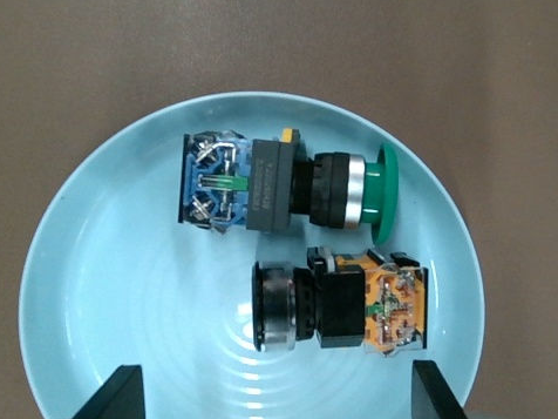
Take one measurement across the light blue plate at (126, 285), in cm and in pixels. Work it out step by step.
Physical span: about 18.1 cm
Edges: (22, 284), (481, 284)
Span in pixels = 481 - 22 = 459 px
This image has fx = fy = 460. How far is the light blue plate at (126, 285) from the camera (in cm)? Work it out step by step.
Distance = focal length * physical span / span in pixels = 460 * 18.1 / 459 = 18.1 cm
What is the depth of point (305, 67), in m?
0.191
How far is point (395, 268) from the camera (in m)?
0.172
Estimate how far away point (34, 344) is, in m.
0.180
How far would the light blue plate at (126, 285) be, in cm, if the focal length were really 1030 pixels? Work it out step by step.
Distance = focal length * physical span / span in pixels = 1030 * 18.1 / 459 = 40.6 cm
